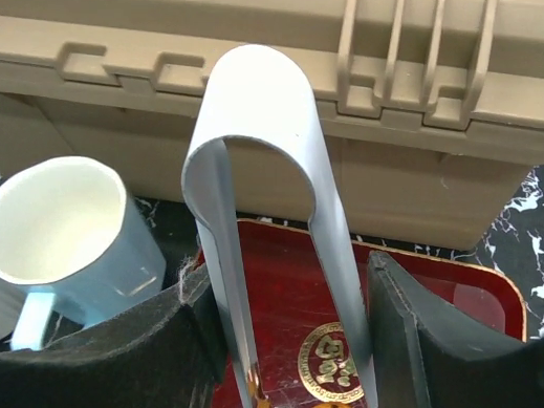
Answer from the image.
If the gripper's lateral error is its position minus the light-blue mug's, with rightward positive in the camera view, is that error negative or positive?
Positive.
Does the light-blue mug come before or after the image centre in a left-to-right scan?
Before.
